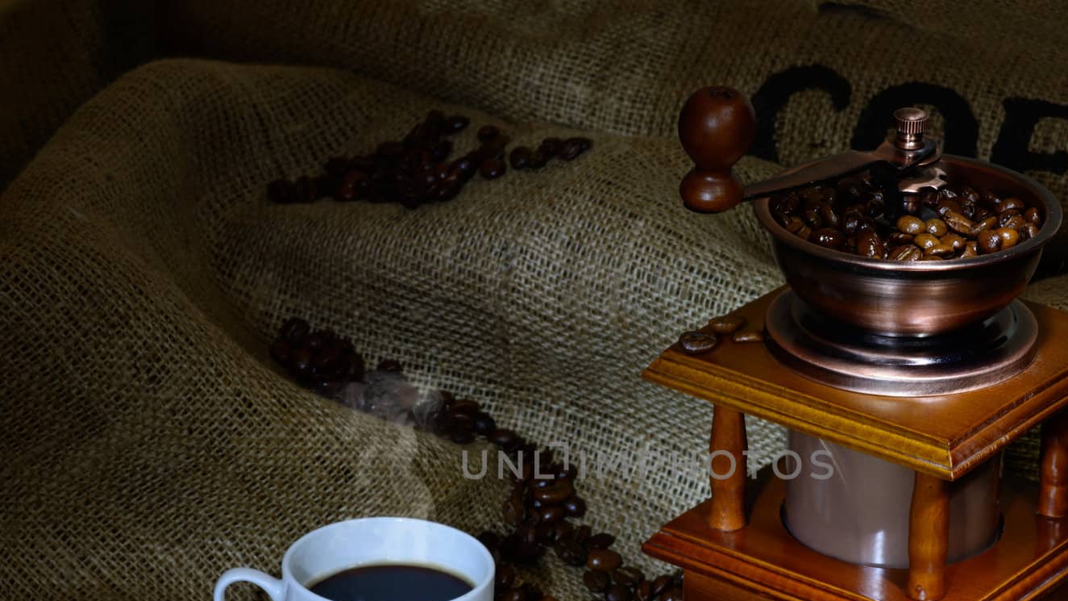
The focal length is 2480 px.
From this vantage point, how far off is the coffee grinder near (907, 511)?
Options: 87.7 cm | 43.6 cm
87.7 cm
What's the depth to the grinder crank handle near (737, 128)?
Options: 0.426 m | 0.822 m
0.822 m
